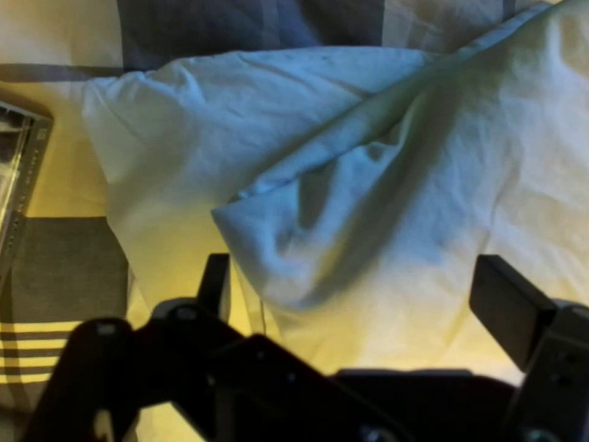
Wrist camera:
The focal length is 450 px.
Input: how far apart the point at <176, 94> and the pillowcase located at <529, 183>
(Unit: cm)
Output: 16
Input: Depth to the point at <214, 269>, please. (Unit: cm)
Output: 14
Input: Kindly provide the distance between the point at <214, 269> and the point at <518, 80>. (Unit: cm)
Output: 15
Input: From where this photo was taken, how far away is the point at <349, 234>, in cm?
Output: 18
Input: Checking: how far is the point at <176, 94> from my camera right now, in cm?
Output: 20
Input: How far is the pillowcase located at <529, 183> from me, looking through this camera, in cm?
Output: 20
Input: Can you tell how far the point at <370, 244> is from the camera, in cm?
Output: 18
Input: distance from camera to the point at <326, 359>, in cm?
Output: 18
